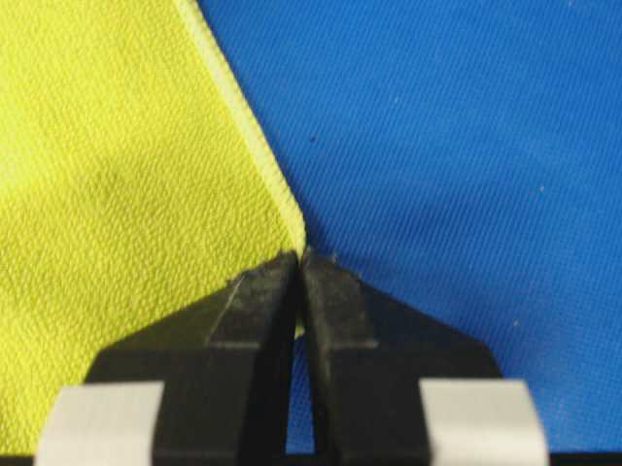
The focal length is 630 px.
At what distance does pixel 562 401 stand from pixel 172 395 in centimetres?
12.0

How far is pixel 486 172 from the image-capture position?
171 millimetres

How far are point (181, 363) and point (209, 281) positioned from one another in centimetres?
7.9

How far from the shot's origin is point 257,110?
6.69 inches

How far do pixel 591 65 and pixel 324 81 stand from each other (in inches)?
2.97

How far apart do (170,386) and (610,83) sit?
154mm

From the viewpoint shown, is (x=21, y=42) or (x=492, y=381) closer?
(x=492, y=381)

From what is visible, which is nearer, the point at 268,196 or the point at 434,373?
the point at 434,373

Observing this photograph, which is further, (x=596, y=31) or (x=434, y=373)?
(x=596, y=31)

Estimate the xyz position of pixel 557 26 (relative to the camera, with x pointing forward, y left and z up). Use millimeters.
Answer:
(178, -71, 61)

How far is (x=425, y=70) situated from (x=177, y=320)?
0.364ft

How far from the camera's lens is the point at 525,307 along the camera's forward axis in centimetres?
16.6

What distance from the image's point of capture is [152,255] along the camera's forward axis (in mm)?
160

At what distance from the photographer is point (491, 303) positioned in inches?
6.52

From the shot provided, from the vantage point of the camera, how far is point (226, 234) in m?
0.162

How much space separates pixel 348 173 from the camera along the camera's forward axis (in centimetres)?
16.9

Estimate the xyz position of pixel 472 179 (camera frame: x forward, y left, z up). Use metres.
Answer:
(0.171, -0.045, 0.017)

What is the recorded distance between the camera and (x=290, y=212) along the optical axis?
0.163 metres

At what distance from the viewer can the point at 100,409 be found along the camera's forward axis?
3.00 inches

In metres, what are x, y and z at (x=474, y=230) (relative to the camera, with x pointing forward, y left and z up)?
(0.169, -0.045, 0.003)

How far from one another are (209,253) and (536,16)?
0.113 metres
